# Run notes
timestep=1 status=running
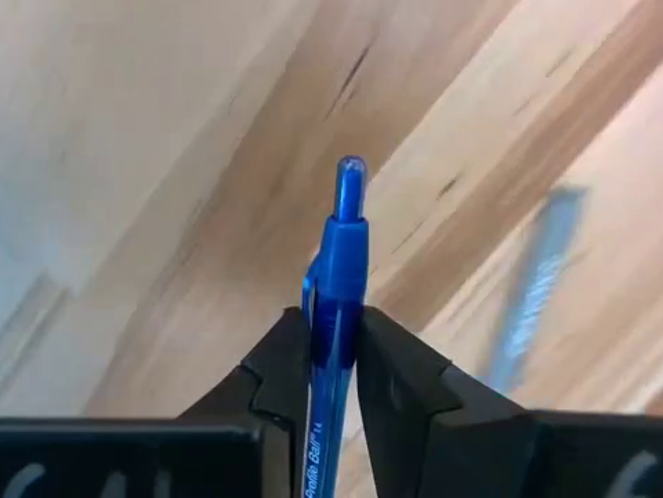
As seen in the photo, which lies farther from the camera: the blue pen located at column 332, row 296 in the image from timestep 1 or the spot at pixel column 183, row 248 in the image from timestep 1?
spot at pixel column 183, row 248 in the image from timestep 1
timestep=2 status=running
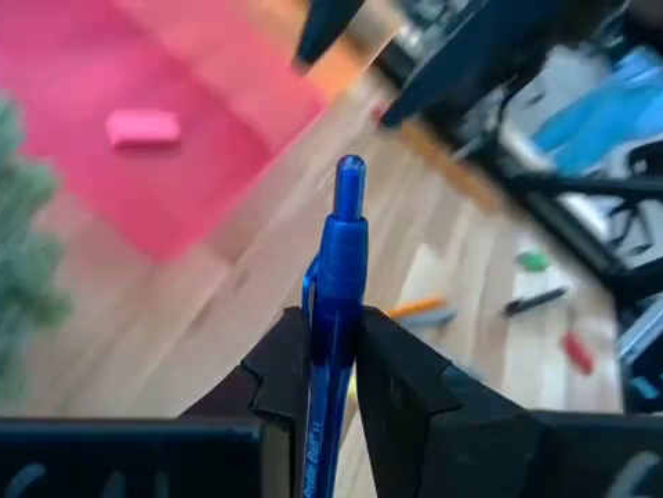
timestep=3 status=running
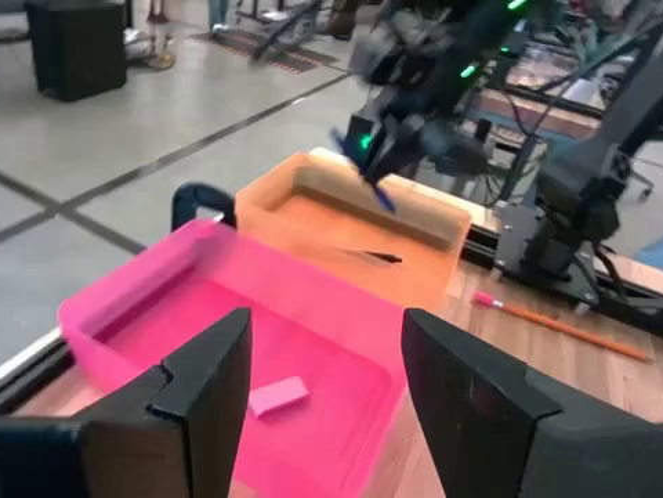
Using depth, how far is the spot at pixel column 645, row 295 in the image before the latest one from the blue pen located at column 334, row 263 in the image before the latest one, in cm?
68.2
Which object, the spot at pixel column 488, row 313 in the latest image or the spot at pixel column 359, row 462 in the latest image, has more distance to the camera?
spot at pixel column 488, row 313 in the latest image
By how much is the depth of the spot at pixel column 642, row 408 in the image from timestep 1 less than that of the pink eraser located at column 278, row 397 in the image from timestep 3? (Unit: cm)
21.0
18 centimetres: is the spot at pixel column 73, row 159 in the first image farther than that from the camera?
No
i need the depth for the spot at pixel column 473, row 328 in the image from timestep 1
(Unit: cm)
14.3
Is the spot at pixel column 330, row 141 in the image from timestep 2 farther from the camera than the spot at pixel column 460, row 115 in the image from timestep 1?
Yes
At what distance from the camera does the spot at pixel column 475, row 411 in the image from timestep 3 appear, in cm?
7.5
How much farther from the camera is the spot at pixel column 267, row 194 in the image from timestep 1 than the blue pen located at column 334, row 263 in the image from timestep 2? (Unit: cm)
2.7
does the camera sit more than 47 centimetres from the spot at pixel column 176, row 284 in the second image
No
